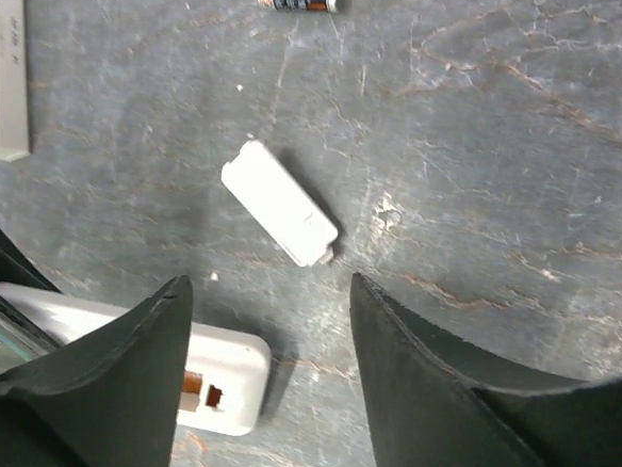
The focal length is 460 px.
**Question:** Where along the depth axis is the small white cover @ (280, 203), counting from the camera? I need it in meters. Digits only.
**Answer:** 0.205

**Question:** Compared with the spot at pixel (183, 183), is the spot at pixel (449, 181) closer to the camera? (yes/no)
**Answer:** yes

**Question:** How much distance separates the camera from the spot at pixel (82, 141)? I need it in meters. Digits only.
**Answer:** 0.285

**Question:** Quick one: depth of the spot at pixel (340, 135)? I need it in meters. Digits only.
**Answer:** 0.205

